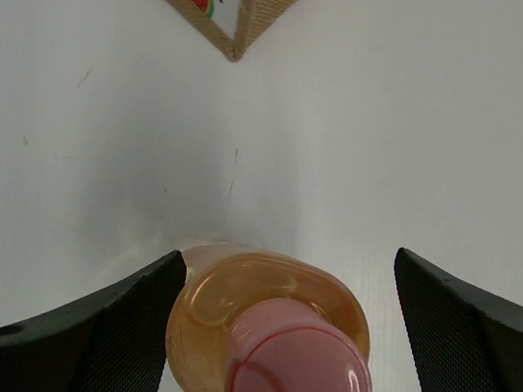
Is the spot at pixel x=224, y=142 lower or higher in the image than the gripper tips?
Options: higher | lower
higher
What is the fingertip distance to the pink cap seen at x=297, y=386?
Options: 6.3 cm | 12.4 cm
6.3 cm
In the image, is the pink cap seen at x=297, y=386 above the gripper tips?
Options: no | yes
no
